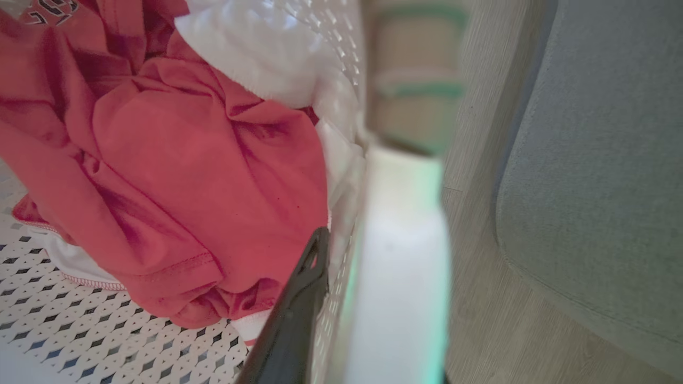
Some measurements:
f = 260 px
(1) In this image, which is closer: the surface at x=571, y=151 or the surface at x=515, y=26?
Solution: The surface at x=571, y=151
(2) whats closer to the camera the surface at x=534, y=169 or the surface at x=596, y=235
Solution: The surface at x=596, y=235
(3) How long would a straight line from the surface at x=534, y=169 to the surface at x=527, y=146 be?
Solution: 2.8 cm
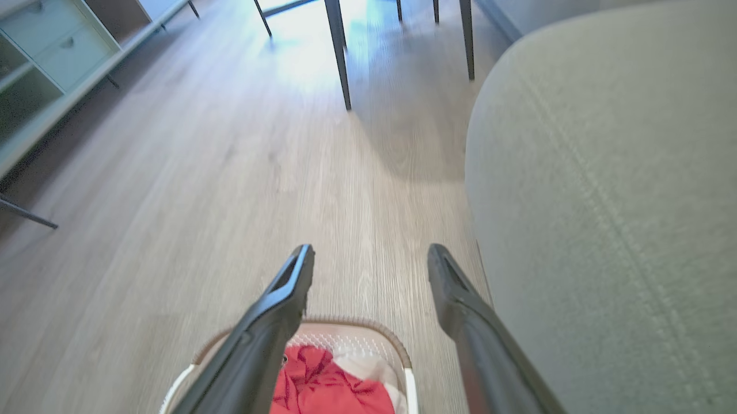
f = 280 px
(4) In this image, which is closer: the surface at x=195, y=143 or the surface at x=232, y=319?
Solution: The surface at x=232, y=319
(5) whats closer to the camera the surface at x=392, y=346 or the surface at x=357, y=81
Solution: The surface at x=392, y=346
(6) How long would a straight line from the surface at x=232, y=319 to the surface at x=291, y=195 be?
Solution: 32.2 cm
